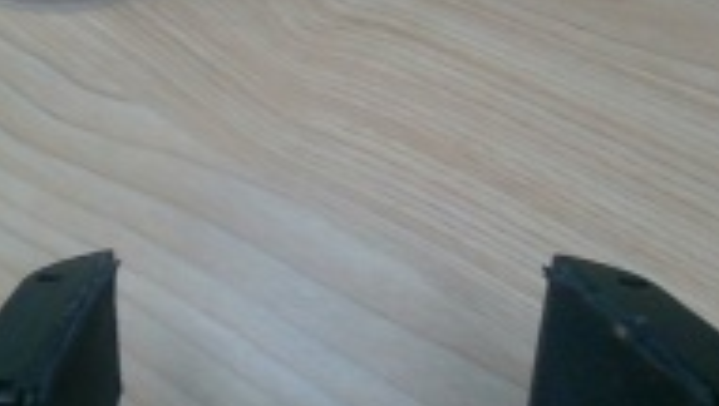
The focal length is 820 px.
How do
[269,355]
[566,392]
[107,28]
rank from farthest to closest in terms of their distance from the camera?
[107,28]
[269,355]
[566,392]

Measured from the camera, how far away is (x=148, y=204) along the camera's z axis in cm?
15.5

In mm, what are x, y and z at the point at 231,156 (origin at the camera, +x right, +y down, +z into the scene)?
(-26, -9, 163)

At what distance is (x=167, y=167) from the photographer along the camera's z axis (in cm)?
16.1

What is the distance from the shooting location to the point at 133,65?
0.584 feet

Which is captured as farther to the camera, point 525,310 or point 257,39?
point 257,39

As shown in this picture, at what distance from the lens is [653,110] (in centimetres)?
17.7

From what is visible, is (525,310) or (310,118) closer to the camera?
(525,310)

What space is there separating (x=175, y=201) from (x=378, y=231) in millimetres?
39

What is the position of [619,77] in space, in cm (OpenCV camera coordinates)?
(5.3, -2.6, 18.3)

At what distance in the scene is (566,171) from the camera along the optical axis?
6.54 inches

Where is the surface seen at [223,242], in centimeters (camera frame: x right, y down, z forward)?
(-2.5, 0.7, 15.0)

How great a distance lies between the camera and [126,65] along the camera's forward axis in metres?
0.18

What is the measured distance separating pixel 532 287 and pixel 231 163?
0.06 m

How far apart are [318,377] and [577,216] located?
5.9cm

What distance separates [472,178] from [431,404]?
0.05 meters

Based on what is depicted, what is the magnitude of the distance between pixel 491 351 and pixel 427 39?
0.08 meters

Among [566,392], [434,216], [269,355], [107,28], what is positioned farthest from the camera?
[107,28]

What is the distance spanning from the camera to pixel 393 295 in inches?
5.75

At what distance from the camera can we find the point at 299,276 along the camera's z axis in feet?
0.48

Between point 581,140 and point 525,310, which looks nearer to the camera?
point 525,310

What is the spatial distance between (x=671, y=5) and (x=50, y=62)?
0.456ft

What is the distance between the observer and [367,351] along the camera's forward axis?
0.454 feet
